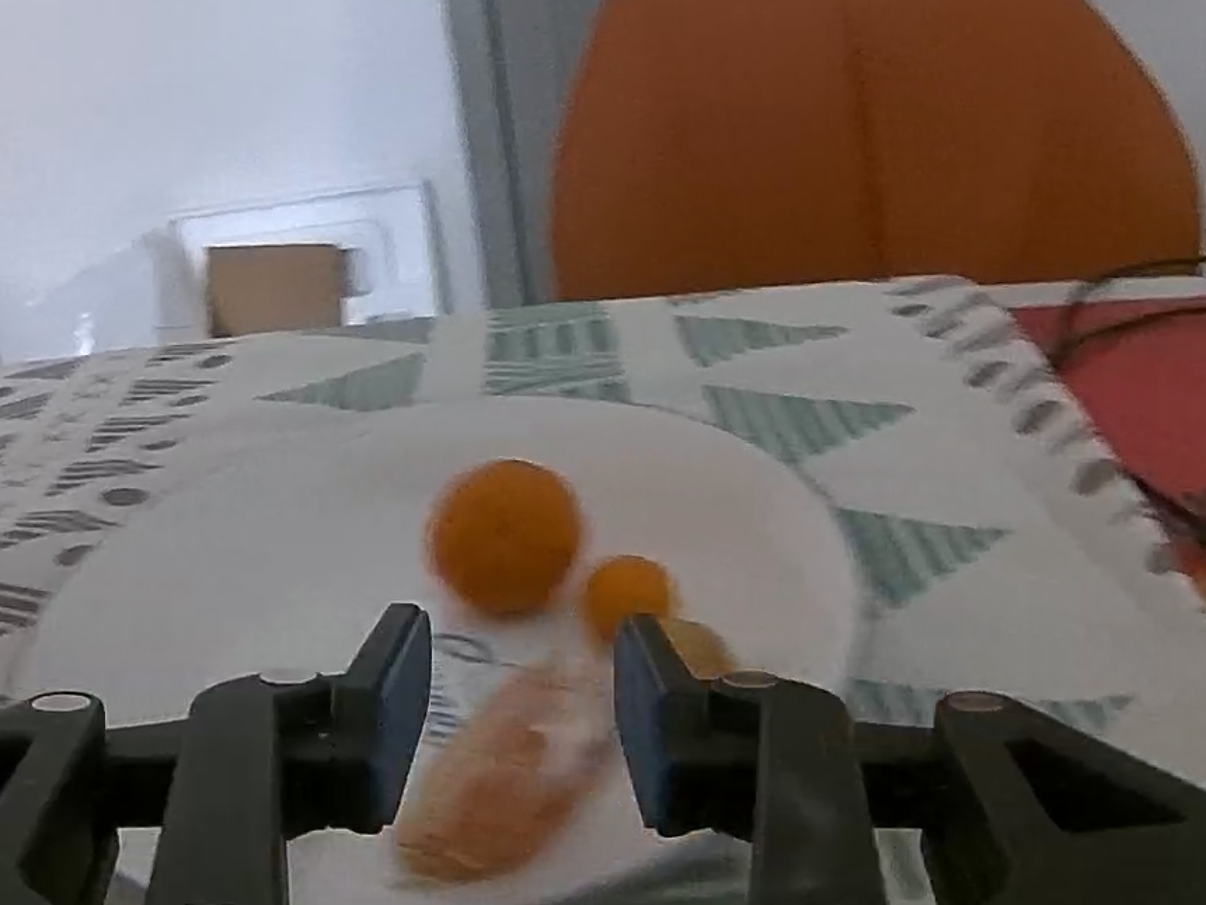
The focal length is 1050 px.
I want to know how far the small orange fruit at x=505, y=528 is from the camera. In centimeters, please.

Roughly 27.8 cm from the viewpoint.

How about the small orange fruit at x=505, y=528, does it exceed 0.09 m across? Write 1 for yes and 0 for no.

0

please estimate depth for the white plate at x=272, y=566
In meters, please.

Its depth is about 0.304 m.

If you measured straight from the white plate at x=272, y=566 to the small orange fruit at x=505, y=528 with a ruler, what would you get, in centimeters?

That's roughly 7.6 cm.

